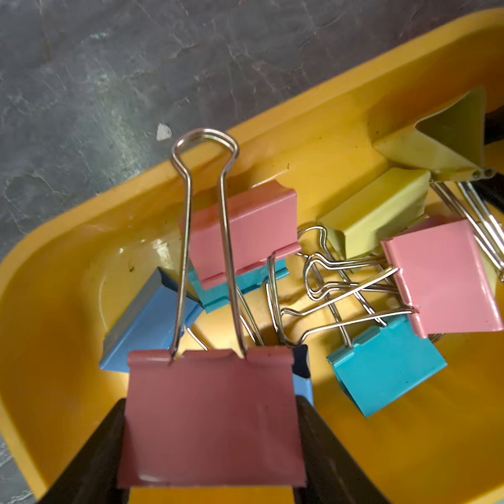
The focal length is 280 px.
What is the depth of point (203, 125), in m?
0.156
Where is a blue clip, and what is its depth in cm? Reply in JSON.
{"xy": [392, 359], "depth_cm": 15.0}
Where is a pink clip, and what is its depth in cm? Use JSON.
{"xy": [439, 279], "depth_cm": 13.2}
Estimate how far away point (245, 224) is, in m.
0.121
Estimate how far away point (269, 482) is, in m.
0.075
